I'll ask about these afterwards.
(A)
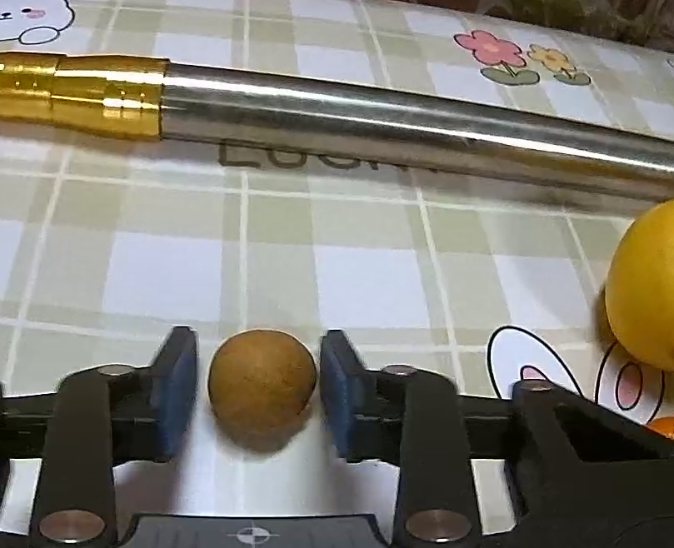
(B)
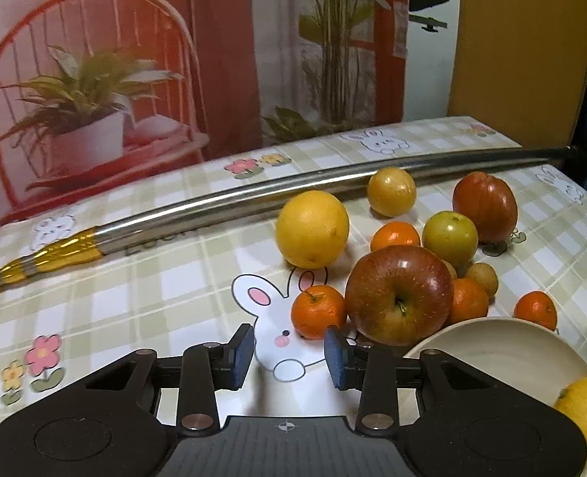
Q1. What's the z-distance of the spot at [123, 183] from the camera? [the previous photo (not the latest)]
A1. Maybe 20.0 centimetres.

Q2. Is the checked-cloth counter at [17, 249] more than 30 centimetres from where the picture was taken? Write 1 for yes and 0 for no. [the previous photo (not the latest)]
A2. 0

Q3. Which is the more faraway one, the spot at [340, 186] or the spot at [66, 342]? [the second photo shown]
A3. The spot at [340, 186] sits farther back.

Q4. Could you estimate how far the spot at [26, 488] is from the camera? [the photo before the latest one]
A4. It's roughly 12.8 centimetres from the lens.

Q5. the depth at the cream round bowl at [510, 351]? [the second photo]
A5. The cream round bowl at [510, 351] sits about 15.2 centimetres away.

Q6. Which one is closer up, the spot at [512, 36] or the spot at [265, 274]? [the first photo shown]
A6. Should be the spot at [265, 274].

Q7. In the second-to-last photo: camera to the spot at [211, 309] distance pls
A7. Looks like 17.9 centimetres.

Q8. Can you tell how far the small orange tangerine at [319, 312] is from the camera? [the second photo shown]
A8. That's 17.4 centimetres.

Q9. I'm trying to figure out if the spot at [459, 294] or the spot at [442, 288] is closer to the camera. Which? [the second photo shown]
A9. the spot at [442, 288]

